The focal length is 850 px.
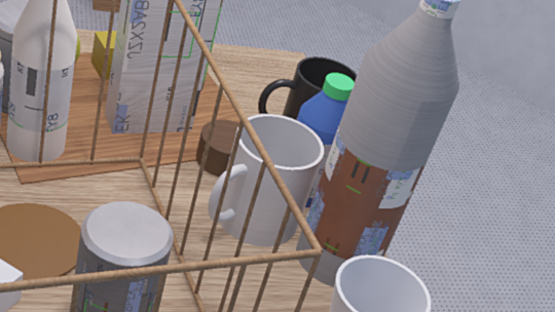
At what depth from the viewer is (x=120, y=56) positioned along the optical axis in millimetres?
908

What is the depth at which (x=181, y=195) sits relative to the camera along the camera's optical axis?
90.7cm

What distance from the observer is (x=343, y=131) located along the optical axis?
0.777 meters

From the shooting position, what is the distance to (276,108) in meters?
1.085

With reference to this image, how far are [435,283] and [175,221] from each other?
1.556m

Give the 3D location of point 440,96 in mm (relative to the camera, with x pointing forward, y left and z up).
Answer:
(724, -137, 50)

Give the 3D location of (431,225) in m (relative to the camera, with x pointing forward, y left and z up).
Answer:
(2.508, -0.451, -0.204)

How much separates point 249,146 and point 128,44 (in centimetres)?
16.3

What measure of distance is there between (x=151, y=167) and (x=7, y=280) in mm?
253

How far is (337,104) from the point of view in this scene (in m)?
0.878

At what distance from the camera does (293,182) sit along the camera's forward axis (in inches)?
32.56

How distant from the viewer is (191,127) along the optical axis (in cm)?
99.1

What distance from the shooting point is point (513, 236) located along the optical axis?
2.562 metres

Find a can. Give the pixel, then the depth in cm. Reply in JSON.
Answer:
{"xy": [114, 248], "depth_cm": 66.3}

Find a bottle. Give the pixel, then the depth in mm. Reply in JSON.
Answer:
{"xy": [385, 137], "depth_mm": 744}

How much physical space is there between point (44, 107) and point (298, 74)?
294 millimetres
